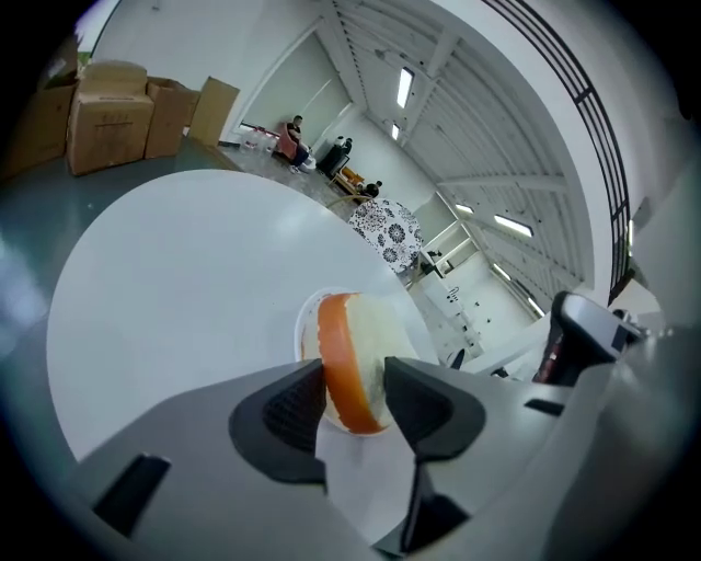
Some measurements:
Relative to the camera, is the spot at column 388, row 185 nearer than the spot at column 338, row 260?
(1) Yes (2) No
2
Please report the distance between the lens and the spot at column 288, row 237. No need to be exact.
0.2 meters
How far is the spot at column 466, row 333 from me, looking through this camera?
(1) 24.7 meters (2) 5.3 meters (3) 53.3 meters (4) 11.4 meters
2
distance from camera to the spot at column 477, row 273?
(1) 25.3 meters (2) 11.7 meters (3) 2.5 meters (4) 5.4 meters
4
What's the depth to the spot at column 253, row 169?
(1) 7.2 meters (2) 13.2 meters (3) 2.1 meters (4) 3.9 meters
3
The spot at column 466, row 333 from the spot at column 253, row 169, distance?
(1) 3.8 meters (2) 7.6 meters (3) 5.4 meters
2
If I drew a straight line from the spot at column 388, row 185 to the spot at column 477, row 273, how long would it be?
(1) 4.6 meters (2) 2.1 meters
1
Depth of the spot at column 480, row 191 from the viewer?
(1) 3.2 meters (2) 13.1 meters (3) 26.6 meters (4) 6.4 meters
1
